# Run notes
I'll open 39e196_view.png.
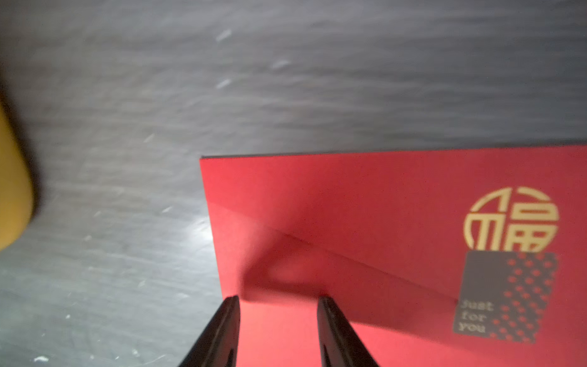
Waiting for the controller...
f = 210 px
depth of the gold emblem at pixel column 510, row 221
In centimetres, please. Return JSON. {"estimate_cm": 7.0}
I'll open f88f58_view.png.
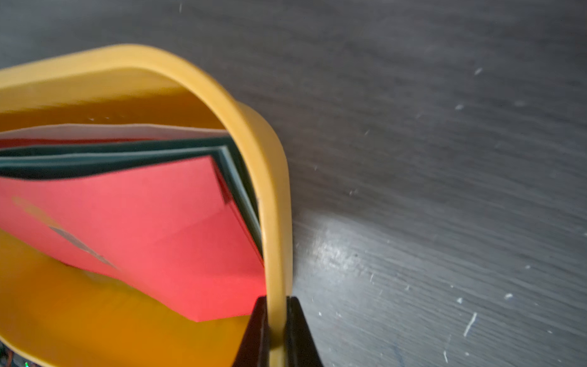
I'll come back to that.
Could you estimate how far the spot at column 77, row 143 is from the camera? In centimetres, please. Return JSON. {"estimate_cm": 8.6}
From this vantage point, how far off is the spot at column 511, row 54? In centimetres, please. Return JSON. {"estimate_cm": 9.1}
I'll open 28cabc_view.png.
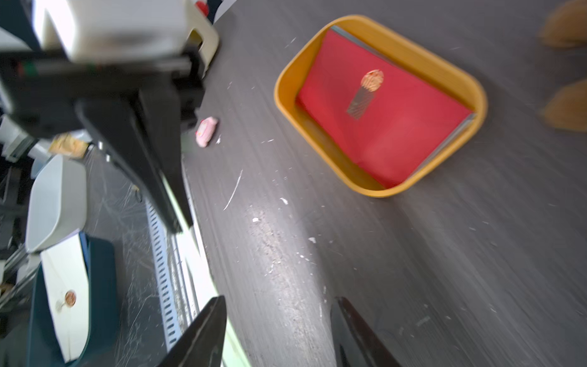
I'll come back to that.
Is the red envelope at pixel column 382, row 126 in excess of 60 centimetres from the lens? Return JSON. {"estimate": false}
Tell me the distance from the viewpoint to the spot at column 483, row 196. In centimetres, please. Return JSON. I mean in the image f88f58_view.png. {"estimate_cm": 10.6}
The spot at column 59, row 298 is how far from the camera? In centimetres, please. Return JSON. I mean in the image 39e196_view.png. {"estimate_cm": 12.6}
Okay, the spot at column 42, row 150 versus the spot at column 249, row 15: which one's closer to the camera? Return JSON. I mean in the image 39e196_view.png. {"estimate": "spot at column 249, row 15"}
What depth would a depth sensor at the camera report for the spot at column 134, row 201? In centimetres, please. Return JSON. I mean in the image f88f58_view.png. {"estimate_cm": 7.6}
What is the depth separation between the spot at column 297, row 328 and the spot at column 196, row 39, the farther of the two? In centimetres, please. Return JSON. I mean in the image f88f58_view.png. {"estimate_cm": 4.8}
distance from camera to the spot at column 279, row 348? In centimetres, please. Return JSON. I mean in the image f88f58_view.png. {"estimate_cm": 7.3}
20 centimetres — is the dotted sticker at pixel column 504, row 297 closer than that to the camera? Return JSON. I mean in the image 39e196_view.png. {"estimate": true}
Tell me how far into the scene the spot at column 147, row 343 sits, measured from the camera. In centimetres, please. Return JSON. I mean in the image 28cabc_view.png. {"estimate_cm": 39.3}
